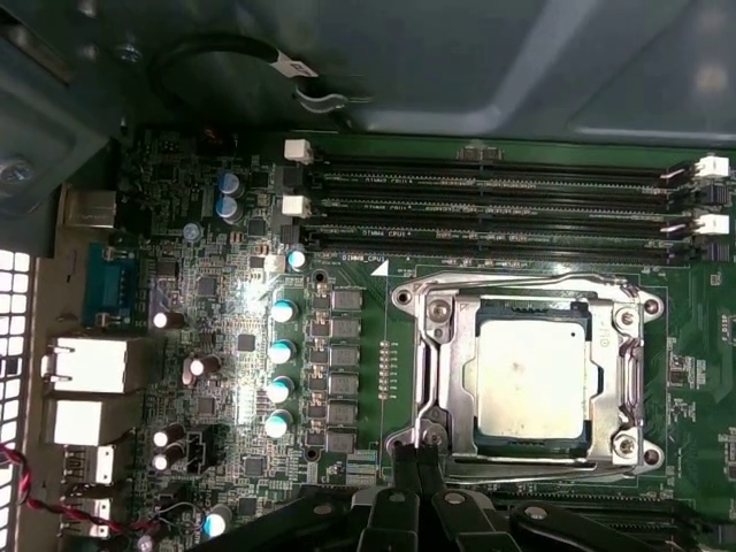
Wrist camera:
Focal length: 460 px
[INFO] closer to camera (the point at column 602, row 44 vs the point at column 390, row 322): the point at column 602, row 44
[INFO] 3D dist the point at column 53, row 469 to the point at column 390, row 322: 12 centimeters
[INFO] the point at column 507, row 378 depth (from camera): 16 centimeters
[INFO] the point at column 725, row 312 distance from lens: 17 centimeters
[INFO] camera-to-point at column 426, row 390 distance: 17 centimeters
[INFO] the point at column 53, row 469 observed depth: 15 centimeters
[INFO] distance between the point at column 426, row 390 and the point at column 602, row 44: 12 centimeters
